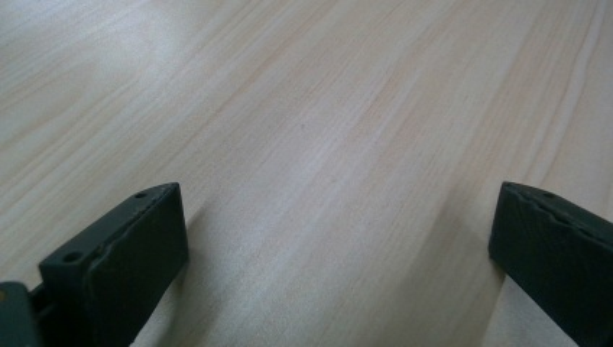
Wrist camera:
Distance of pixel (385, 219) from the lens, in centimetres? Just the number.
10.2
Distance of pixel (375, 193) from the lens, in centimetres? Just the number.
10.7
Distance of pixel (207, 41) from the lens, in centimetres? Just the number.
13.9
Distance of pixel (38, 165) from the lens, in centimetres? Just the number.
11.0
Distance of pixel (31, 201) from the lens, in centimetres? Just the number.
10.4
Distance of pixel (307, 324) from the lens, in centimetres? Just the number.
8.8
